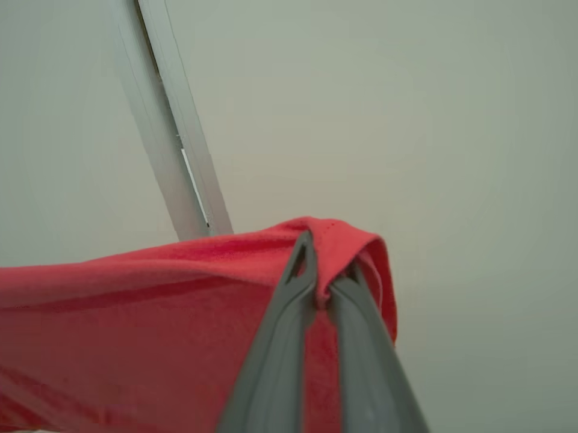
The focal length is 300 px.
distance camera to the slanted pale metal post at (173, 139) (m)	0.382
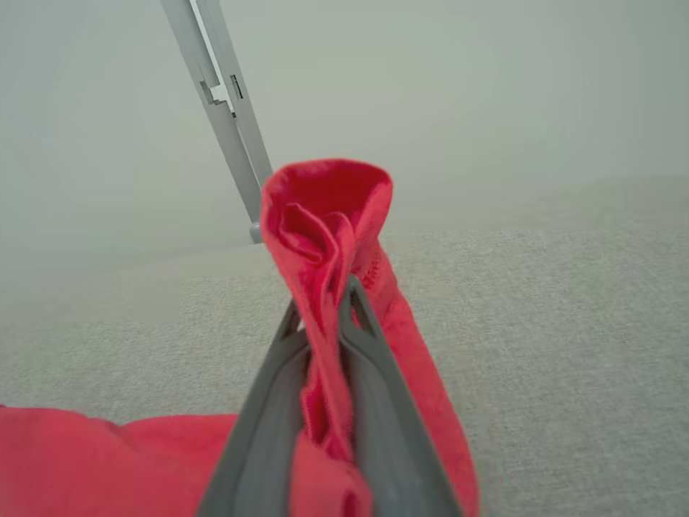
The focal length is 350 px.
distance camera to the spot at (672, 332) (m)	0.212
